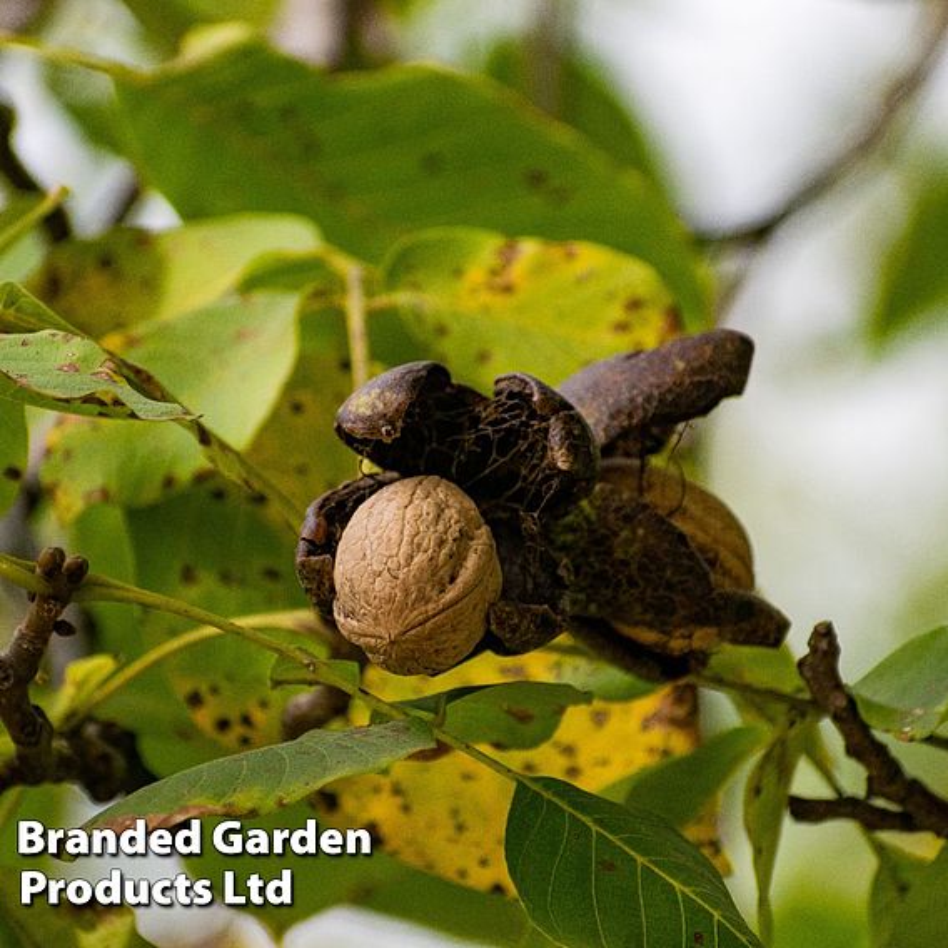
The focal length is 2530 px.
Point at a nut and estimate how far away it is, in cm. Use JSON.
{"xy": [416, 576], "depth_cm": 43.0}
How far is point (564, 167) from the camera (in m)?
0.653
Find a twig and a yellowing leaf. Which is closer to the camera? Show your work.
Twig: at (852, 811), depth ≈ 49.5 cm
Yellowing leaf: at (478, 798), depth ≈ 55.1 cm
Comparison: 49.5 < 55.1
Closer: twig
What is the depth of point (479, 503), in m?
0.455
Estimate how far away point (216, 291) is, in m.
0.590
